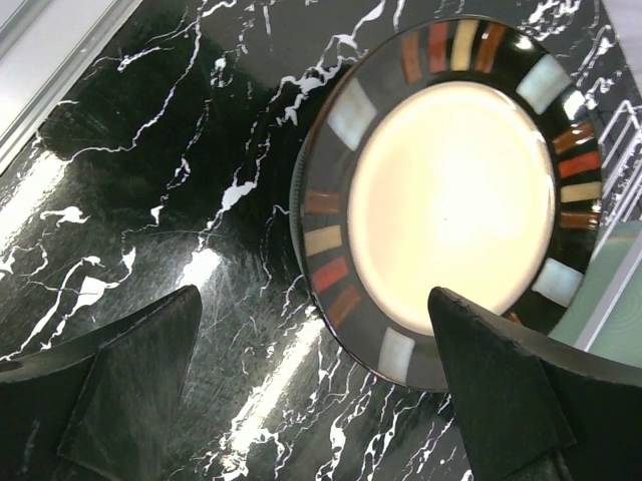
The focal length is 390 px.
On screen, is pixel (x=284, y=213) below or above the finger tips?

Above.

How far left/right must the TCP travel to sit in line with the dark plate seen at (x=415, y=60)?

Right 5.1 cm.

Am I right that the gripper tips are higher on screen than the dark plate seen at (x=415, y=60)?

No.

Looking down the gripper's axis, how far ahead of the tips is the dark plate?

12.9 cm.

